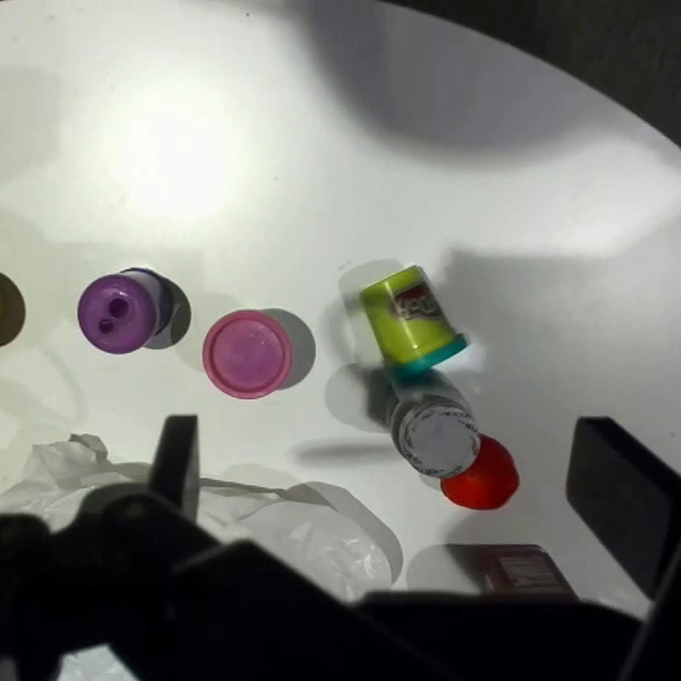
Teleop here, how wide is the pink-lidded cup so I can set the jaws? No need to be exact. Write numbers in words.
two inches

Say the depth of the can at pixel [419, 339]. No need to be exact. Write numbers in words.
fifteen inches

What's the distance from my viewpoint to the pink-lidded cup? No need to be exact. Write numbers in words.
fifteen inches

